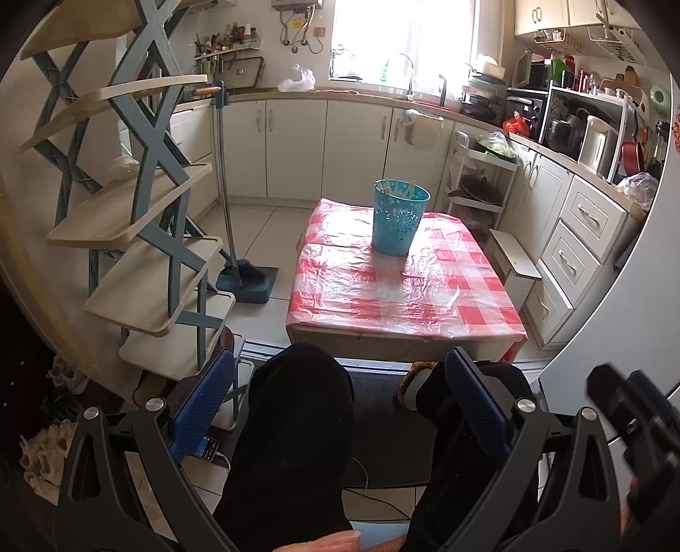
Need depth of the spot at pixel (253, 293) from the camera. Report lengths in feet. around 3.4 ft
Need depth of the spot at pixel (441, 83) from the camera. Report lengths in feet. around 4.7 ft
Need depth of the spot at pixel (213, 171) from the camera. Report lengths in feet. around 5.0 ft
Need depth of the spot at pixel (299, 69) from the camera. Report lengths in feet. around 4.4 ft
